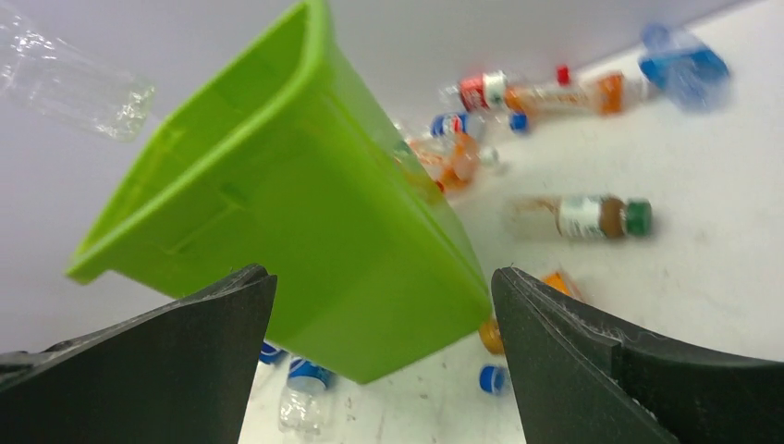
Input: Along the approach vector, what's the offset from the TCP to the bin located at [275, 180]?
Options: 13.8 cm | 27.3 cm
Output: 13.8 cm
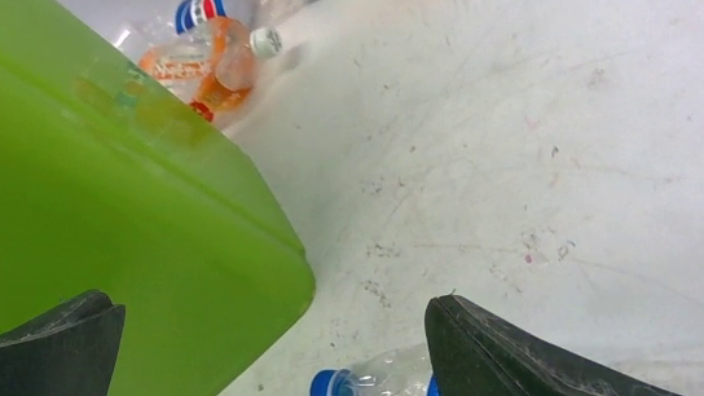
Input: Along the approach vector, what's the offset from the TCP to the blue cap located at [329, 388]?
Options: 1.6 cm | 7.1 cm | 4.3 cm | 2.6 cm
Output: 7.1 cm
